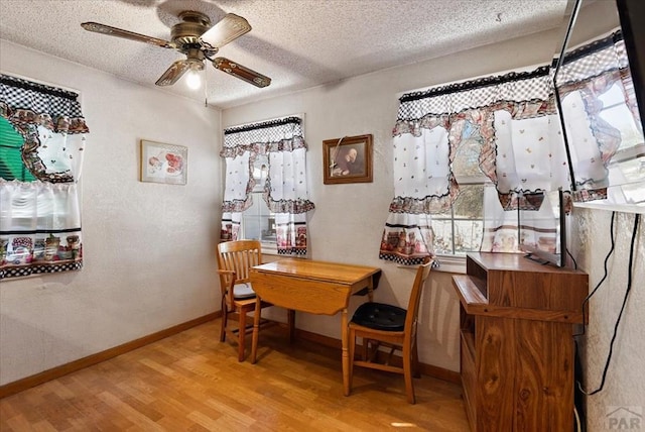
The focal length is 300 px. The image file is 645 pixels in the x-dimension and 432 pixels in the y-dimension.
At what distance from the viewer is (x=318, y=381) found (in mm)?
2139

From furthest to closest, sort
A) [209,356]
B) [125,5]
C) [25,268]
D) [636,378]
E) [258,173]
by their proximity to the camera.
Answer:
1. [258,173]
2. [209,356]
3. [25,268]
4. [125,5]
5. [636,378]

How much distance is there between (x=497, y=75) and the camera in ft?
6.35

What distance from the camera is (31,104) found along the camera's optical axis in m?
2.04

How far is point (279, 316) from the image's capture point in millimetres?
2984

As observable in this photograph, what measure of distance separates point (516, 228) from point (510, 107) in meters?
0.75

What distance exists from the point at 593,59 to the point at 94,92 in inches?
120

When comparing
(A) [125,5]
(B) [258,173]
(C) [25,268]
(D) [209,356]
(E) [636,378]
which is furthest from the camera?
(B) [258,173]

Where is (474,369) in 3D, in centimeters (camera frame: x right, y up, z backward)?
(75, -76, -147)

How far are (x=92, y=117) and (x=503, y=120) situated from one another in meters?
3.01

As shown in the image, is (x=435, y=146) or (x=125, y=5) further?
(x=435, y=146)

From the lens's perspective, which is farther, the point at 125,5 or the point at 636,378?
the point at 125,5

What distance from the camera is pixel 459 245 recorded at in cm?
221

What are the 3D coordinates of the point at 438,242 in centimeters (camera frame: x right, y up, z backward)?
(88, -20, -228)

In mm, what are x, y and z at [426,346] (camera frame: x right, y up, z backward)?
(778, -973, -2234)

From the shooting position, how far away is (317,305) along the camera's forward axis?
206 cm

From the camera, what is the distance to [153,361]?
2406mm

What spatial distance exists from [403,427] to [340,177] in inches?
70.5

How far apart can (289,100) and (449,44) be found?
145 centimetres

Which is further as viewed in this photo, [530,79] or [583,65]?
[530,79]

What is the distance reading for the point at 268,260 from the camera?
309cm

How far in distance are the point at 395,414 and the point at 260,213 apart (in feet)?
7.20

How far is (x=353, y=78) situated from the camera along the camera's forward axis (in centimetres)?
252
